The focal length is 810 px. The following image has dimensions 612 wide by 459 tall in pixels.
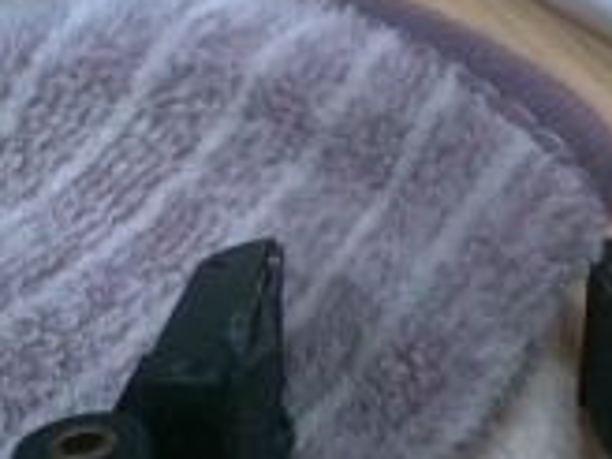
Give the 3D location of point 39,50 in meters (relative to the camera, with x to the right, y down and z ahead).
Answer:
(-0.040, -0.027, 0.128)

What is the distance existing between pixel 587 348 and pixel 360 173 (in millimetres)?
38

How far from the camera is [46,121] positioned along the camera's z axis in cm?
12.4

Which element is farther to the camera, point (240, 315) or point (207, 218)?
point (207, 218)

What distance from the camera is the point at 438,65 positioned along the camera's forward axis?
0.367 feet

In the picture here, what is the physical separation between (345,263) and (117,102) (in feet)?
0.146

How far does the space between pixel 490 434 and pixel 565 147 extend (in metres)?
0.040

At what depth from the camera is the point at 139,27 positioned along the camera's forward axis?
12.8cm

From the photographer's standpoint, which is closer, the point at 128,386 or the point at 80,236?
the point at 128,386

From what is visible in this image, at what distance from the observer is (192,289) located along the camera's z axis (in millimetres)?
82

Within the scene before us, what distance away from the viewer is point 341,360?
0.096 meters

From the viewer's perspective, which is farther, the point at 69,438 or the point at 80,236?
the point at 80,236

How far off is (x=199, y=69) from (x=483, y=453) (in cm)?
6.8

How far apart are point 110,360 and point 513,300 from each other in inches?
2.05

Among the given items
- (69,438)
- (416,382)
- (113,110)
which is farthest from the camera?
(113,110)

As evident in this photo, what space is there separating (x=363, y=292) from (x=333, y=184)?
0.018 meters

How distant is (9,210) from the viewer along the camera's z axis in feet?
0.397

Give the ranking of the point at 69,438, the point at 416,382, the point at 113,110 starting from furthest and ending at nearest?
the point at 113,110 > the point at 416,382 > the point at 69,438

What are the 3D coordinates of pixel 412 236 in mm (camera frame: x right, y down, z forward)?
(14, 1, 107)

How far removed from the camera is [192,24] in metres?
0.126

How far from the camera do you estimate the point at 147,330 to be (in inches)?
4.17

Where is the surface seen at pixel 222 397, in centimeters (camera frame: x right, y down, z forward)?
(-0.7, 1.4, 6.7)

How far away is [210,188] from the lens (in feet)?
0.386
